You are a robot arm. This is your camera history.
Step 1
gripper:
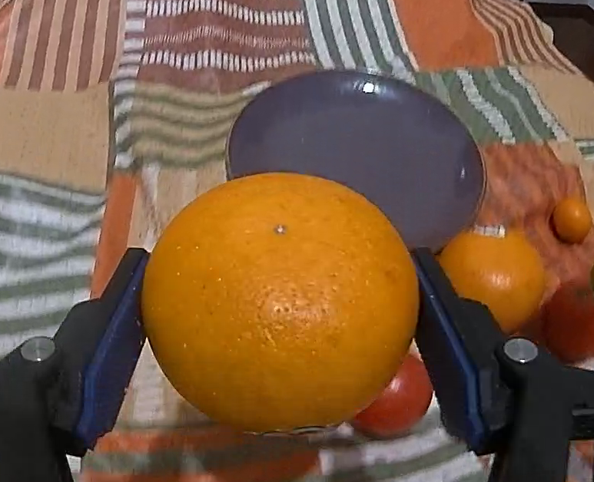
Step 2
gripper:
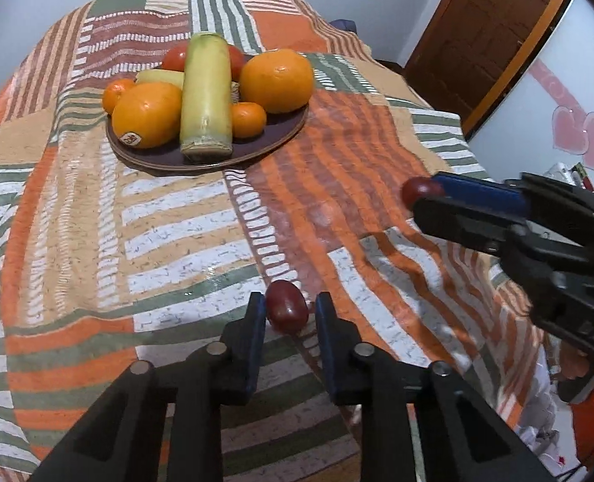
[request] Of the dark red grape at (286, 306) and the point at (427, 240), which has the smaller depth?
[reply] Pretty sure it's the dark red grape at (286, 306).
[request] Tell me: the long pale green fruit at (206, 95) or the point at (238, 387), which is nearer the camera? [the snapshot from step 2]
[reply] the point at (238, 387)
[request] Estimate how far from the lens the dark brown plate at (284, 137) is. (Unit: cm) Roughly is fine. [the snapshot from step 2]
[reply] The depth is 19 centimetres.
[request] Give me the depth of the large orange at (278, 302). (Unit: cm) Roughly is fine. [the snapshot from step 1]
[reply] The large orange at (278, 302) sits about 9 centimetres away.
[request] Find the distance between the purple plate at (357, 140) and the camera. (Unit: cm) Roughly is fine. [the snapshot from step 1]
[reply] It's about 36 centimetres away.
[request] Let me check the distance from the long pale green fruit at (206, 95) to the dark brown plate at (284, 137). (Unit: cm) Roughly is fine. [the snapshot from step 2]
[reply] ~7 centimetres
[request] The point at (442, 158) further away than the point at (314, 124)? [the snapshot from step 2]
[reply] yep
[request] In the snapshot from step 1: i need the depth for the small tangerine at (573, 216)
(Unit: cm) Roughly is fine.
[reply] Roughly 31 centimetres from the viewpoint.
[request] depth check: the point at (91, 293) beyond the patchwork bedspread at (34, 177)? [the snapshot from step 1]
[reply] nope
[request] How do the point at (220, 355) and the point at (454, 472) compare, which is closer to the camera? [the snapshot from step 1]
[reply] That would be the point at (220, 355).
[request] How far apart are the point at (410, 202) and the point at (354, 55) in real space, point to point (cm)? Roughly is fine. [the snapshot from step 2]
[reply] Straight line: 42 centimetres.
